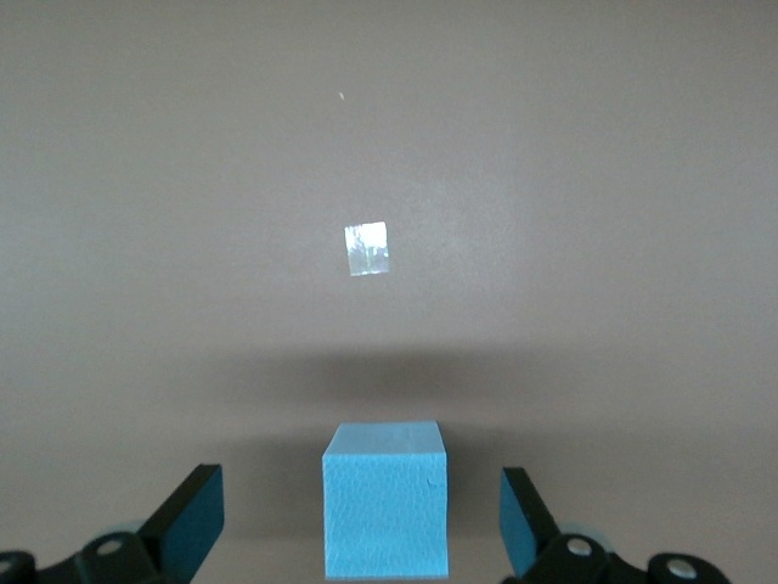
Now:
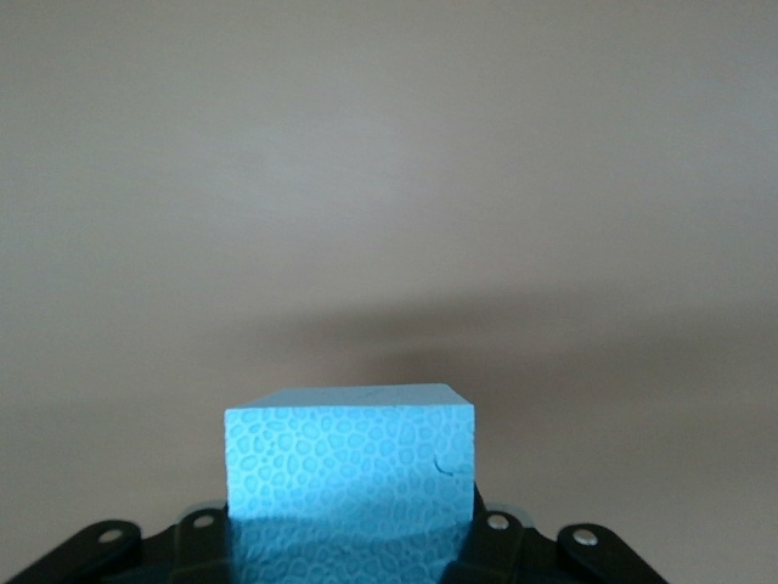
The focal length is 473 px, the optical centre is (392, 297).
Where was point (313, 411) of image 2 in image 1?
moved
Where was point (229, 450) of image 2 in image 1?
moved
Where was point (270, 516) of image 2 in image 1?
moved
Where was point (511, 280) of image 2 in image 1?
out of view
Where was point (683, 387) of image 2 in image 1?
out of view
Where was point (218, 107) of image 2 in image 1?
[681, 215]
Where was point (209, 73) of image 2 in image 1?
[678, 179]
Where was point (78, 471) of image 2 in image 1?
out of view
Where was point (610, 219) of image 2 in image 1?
out of view
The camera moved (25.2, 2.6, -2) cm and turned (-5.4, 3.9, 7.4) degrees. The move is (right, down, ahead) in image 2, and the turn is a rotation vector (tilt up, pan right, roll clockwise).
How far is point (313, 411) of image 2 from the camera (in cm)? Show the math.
Match in image 1: it moved, so can't triangulate
Depth ≈ 11.6 cm
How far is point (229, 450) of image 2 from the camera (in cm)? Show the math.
Match in image 1: it moved, so can't triangulate
Depth ≈ 11.5 cm
